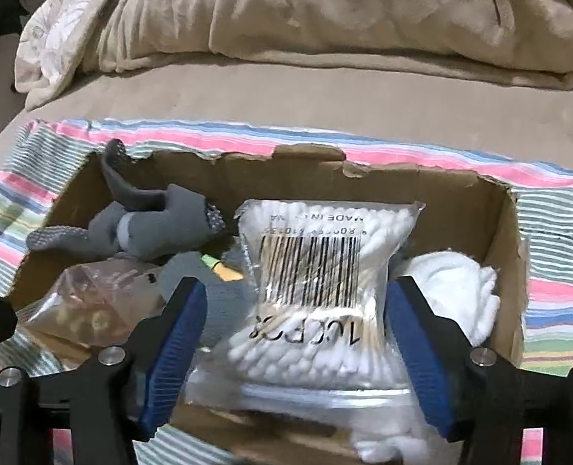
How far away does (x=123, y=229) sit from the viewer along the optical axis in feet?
0.687

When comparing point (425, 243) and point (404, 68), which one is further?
point (404, 68)

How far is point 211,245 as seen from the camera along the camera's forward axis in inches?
8.16

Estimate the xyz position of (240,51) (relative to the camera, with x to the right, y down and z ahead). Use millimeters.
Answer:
(-57, -217, 410)

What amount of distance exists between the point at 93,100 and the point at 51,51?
0.745 feet

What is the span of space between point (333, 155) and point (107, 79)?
52.2cm

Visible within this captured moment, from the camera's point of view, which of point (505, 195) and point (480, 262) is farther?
point (480, 262)

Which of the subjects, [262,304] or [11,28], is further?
[11,28]

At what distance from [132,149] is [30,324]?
0.200 m

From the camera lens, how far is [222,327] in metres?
0.160

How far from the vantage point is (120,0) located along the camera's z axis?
451mm

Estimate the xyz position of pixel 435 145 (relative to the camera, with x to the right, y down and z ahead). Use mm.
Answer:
(121, -68, 279)

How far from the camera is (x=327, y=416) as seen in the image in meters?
0.118

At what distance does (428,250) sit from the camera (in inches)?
7.20

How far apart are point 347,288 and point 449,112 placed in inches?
9.64

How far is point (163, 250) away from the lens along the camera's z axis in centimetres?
20.3

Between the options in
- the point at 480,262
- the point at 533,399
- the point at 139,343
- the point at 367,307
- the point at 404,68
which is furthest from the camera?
the point at 404,68

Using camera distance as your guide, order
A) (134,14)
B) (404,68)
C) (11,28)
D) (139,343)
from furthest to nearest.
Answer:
(11,28) → (134,14) → (404,68) → (139,343)

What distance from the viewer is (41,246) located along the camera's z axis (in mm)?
186

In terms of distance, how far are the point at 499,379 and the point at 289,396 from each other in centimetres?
7.2

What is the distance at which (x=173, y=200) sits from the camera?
205mm

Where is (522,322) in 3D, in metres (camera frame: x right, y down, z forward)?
(0.075, 0.031, 0.101)

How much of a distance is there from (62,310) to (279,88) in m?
0.301
